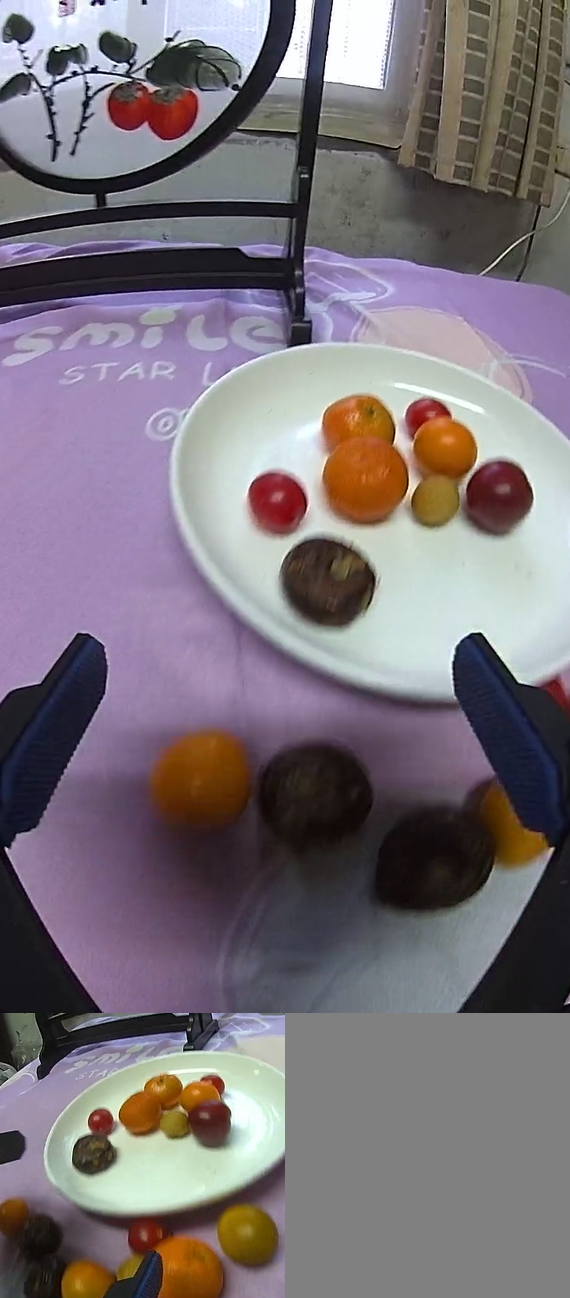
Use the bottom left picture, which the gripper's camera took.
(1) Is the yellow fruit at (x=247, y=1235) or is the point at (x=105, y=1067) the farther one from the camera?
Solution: the point at (x=105, y=1067)
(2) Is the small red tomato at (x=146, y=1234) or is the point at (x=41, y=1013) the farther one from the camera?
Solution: the point at (x=41, y=1013)
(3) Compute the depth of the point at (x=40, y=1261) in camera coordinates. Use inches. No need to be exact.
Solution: 7in
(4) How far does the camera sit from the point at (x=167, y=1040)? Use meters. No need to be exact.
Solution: 0.49m
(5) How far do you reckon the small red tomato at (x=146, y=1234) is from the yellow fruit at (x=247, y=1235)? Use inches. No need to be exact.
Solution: 3in
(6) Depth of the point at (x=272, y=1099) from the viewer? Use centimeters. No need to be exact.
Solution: 26cm
